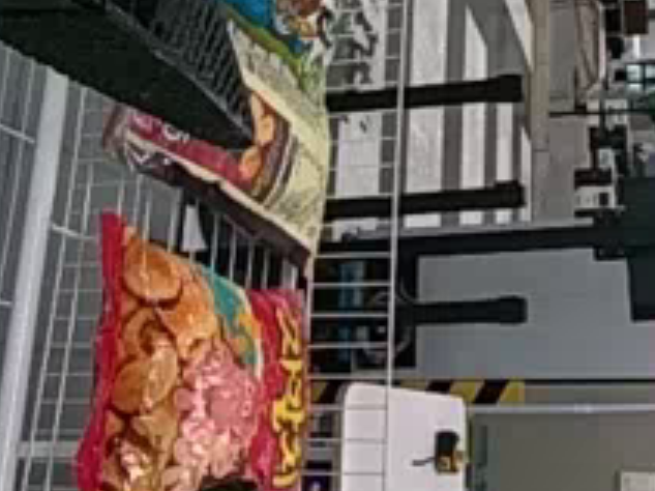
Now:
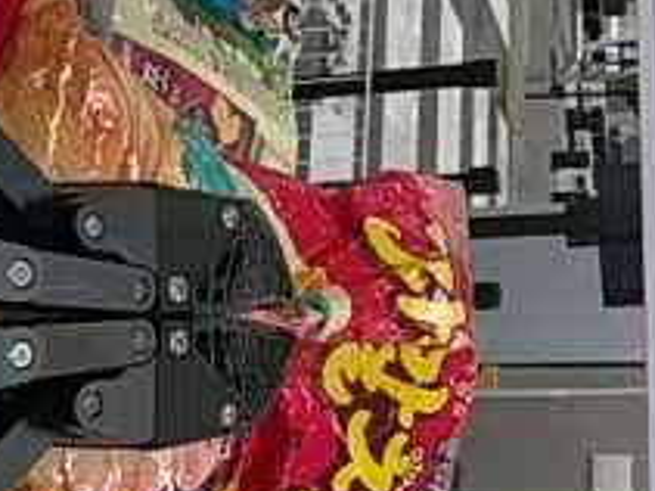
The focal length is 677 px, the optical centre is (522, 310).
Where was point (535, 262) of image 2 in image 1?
[562, 277]
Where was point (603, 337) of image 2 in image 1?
[630, 352]
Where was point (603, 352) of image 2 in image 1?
[629, 368]
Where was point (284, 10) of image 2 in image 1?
[318, 14]
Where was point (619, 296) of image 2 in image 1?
[646, 310]
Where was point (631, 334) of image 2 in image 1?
out of view
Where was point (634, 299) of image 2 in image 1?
out of view
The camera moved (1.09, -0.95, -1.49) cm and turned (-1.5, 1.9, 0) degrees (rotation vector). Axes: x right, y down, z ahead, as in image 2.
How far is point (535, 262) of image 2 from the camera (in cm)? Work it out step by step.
Same point in image 1: (562, 277)
Lens distortion: small
With the camera's turn undone = (562, 277) rotated by (1.5, -1.9, 0) degrees = (540, 259)
Disparity in x = 540 - 535 = 5 px, too small to triangulate
Depth ≈ 223.4 cm
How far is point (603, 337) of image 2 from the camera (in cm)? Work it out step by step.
Same point in image 1: (630, 352)
Lens distortion: small
With the camera's turn undone = (630, 352) rotated by (1.5, -1.9, 0) degrees = (607, 334)
Disparity in x = 607 - 603 = 4 px, too small to triangulate
Depth ≈ 219.0 cm
